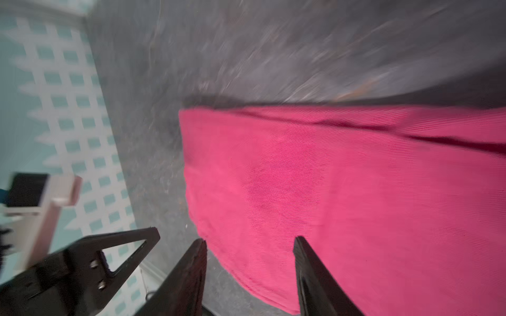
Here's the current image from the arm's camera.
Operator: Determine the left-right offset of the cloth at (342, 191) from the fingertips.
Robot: About 0.095 m right, I think.
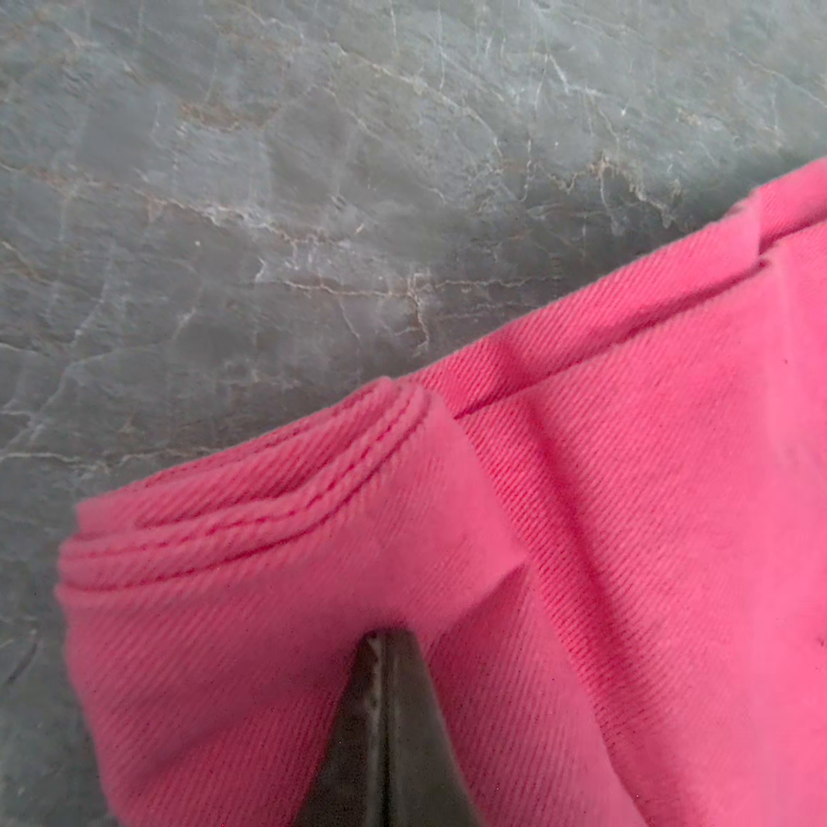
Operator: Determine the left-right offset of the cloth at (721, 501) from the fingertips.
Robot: About 0.091 m right, I think.
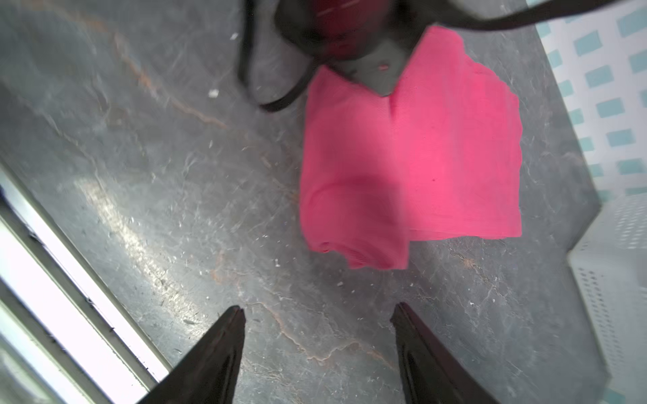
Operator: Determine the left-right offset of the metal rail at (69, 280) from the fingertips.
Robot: About 0.195 m left, I think.
